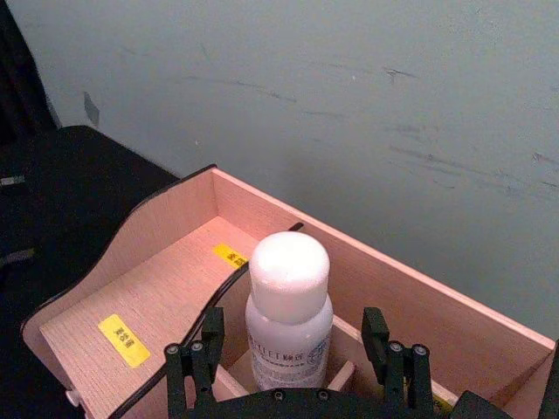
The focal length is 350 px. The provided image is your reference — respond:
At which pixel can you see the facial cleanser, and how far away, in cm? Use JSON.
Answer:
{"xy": [289, 319], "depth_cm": 15.0}

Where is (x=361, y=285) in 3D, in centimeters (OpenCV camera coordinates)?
(6.0, 5.4, 24.5)

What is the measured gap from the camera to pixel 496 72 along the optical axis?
0.213 metres

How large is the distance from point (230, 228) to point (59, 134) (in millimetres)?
569

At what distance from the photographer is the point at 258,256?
0.152 metres

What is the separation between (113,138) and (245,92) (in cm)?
42.7

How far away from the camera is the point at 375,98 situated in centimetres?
27.5

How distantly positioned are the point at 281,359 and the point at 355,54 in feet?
0.745

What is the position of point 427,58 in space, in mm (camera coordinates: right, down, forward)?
(103, -104, 235)

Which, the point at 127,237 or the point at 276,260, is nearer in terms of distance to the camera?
the point at 276,260

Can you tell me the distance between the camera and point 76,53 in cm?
60.0

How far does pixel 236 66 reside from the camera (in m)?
0.360

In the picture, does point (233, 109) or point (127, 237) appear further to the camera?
point (233, 109)

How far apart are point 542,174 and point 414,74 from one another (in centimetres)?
10.8

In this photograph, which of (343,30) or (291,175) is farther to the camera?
(291,175)

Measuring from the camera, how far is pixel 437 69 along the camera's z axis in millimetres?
234

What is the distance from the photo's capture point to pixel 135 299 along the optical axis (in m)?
0.265

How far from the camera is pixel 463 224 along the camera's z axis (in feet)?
0.915
